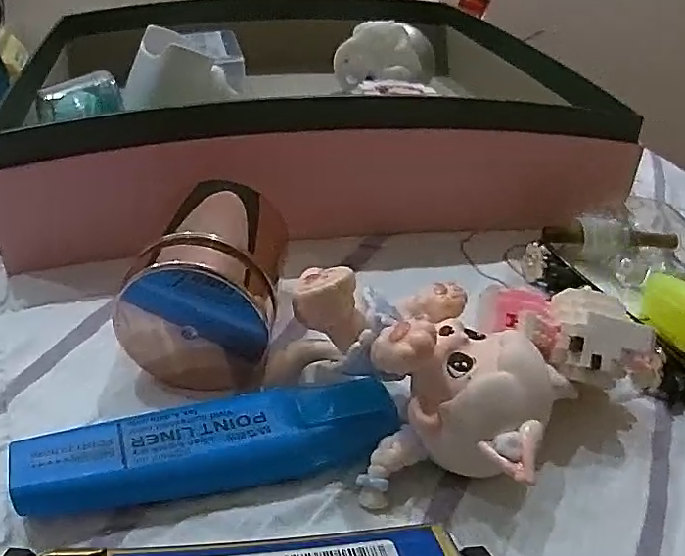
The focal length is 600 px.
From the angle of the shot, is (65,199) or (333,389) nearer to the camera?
(333,389)

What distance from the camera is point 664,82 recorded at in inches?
65.01

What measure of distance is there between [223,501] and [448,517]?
0.057m

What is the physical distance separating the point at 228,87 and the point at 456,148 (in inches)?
5.20

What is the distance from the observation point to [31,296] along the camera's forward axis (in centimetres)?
19.8

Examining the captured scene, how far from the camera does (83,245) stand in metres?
0.213

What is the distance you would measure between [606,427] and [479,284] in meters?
0.073

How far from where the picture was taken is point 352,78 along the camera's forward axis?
0.361 metres

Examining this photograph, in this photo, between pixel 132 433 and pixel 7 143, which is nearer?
pixel 132 433

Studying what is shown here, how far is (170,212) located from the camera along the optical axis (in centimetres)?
21.7

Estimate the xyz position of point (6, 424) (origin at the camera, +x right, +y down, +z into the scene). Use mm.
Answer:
(-95, 39, 148)

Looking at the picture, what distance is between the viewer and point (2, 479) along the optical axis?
133 millimetres

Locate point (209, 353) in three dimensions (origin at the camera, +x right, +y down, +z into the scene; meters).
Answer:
(-0.036, 0.021, 0.162)

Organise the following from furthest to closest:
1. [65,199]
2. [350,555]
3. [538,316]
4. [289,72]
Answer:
[289,72] → [65,199] → [538,316] → [350,555]

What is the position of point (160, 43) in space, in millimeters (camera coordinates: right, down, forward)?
(-91, -130, 298)

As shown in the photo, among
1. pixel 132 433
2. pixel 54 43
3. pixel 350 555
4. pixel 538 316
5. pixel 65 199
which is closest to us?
pixel 350 555

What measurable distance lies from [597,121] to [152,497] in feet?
0.749

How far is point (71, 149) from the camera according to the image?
0.194 metres

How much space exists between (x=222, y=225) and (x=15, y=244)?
9.2 cm

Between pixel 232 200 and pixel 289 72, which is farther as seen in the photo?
pixel 289 72

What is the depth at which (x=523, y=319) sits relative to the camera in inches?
6.70

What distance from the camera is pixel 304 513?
0.452 ft

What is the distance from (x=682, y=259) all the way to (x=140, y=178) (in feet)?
0.794
